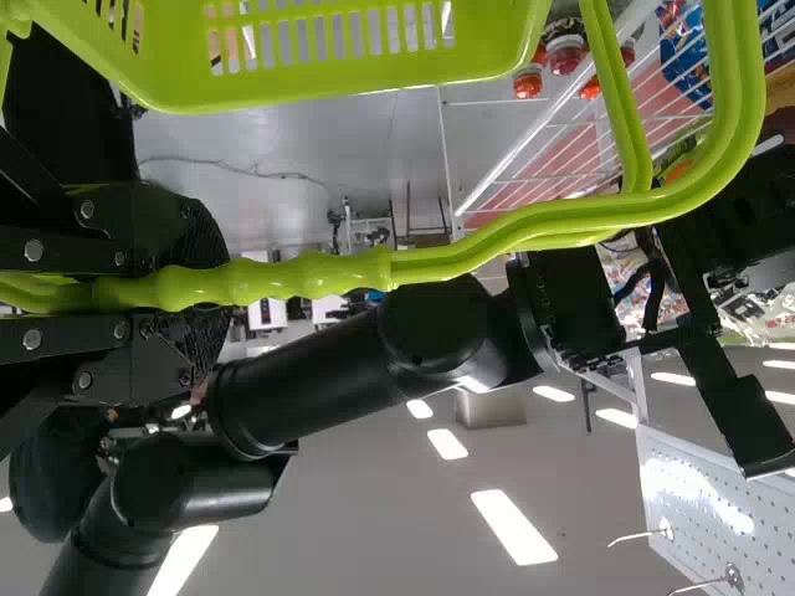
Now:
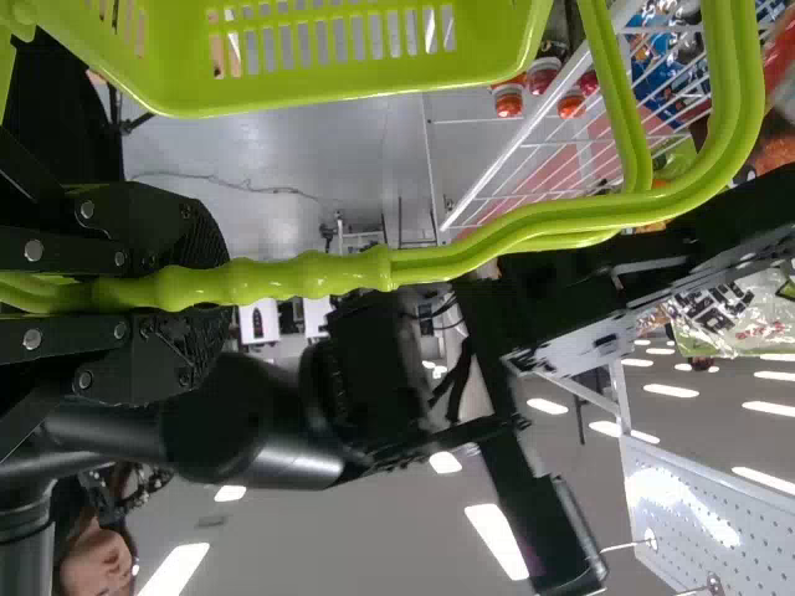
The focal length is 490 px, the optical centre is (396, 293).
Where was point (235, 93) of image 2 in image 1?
moved
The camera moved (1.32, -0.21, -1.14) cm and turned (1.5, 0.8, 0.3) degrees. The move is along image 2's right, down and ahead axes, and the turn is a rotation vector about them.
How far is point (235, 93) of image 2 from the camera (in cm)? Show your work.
In image 1: it moved, so can't triangulate
Estimated depth ≈ 29.3 cm
